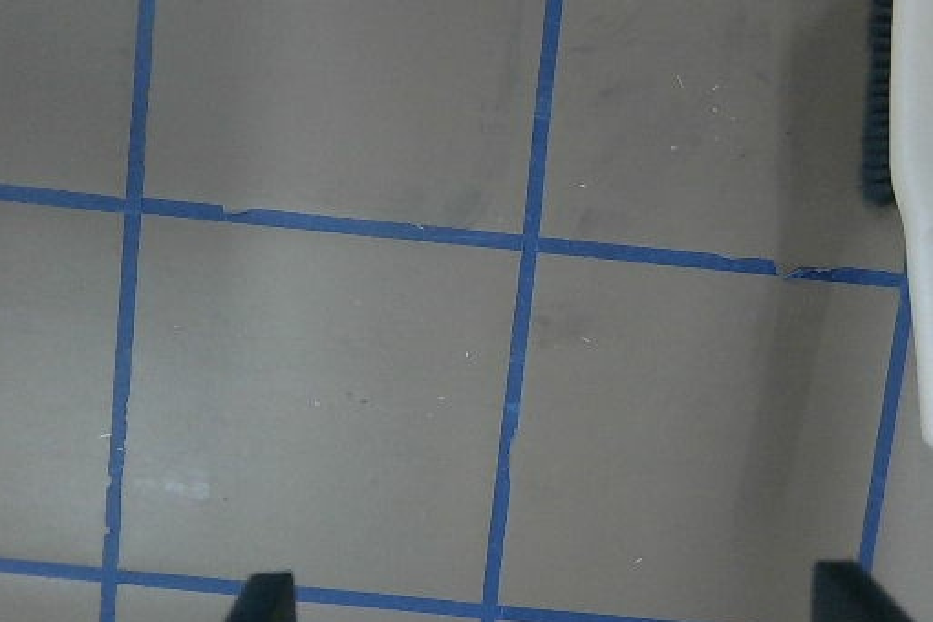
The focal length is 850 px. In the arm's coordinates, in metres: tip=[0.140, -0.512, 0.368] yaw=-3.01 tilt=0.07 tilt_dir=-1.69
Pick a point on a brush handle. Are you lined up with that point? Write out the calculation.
Brush handle: at (926, 85)
Spot straight below the gripper: (501, 350)
Gap right in the picture: about 0.233 m
Gap up in the picture: about 0.146 m
Picture right, in the arm's axes = (cos(yaw), sin(yaw)) = (cos(-3.01), sin(-3.01)) = (-0.991, -0.131)
Picture up, in the arm's axes = (-sin(yaw), cos(yaw)) = (0.131, -0.991)
Move = gap right * picture right + gap up * picture up = 0.233 * (-0.991, -0.131) + 0.146 * (0.131, -0.991) = (-0.212, -0.175) m
Target = tip + move = (0.140, -0.512) + (-0.212, -0.175) = (-0.072, -0.687) m
Distance to move = sqrt((-0.212)^2 + (-0.175)^2) = 0.275 m
Lined up (within 0.02 m)? 0.275 >= 0.02, so no
